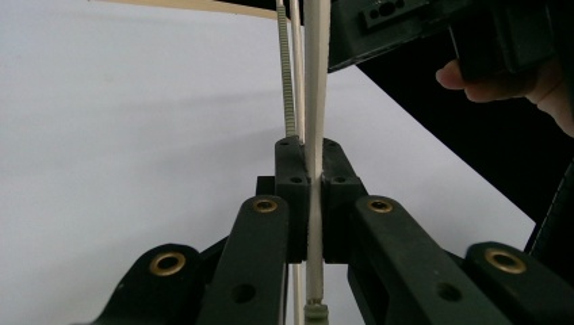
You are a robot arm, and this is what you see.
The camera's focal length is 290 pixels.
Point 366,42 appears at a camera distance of 11.9 cm.
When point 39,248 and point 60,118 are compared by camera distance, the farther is point 60,118.
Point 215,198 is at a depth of 22.5 cm.
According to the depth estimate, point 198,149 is 25.0 cm from the camera.
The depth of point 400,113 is 48.5 cm.
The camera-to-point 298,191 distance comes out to 8.4 cm.
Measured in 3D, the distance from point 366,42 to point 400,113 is 39.9 cm.
